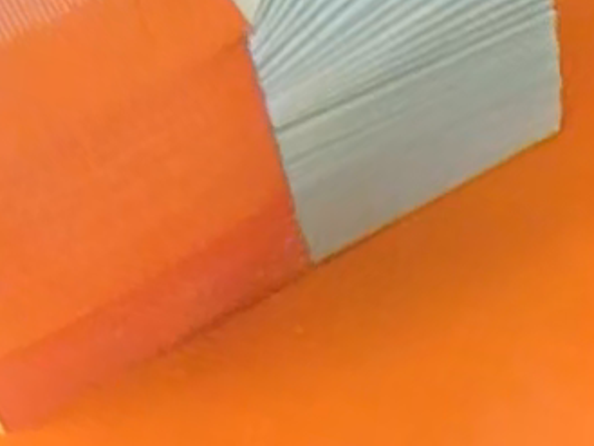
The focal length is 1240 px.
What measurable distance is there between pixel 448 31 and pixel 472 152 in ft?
0.167

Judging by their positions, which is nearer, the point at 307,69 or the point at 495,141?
the point at 307,69

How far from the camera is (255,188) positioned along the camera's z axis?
36.9 cm

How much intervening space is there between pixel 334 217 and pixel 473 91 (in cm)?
6.1

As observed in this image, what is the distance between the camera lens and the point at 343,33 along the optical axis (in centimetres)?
35.9

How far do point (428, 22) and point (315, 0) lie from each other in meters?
0.047

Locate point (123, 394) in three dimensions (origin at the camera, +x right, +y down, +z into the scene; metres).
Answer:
(-0.054, 0.053, 0.393)

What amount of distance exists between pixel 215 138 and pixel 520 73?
11.5 centimetres

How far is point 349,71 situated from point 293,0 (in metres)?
0.036

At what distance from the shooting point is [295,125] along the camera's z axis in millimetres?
369

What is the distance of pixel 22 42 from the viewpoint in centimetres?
30.1

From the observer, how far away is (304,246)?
40.2 cm

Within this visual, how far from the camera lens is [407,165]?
1.334ft

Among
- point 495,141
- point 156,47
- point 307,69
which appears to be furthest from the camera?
point 495,141

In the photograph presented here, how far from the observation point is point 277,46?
34.6 cm

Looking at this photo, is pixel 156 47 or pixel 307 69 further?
pixel 307 69

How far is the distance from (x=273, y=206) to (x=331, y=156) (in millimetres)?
25

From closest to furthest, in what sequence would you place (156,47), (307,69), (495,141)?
1. (156,47)
2. (307,69)
3. (495,141)

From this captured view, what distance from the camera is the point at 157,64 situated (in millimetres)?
322

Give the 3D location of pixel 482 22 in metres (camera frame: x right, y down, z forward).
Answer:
(0.059, -0.063, 0.388)

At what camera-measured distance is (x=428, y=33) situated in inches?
14.93

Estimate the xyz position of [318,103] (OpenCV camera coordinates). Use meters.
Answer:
(0.007, -0.036, 0.369)
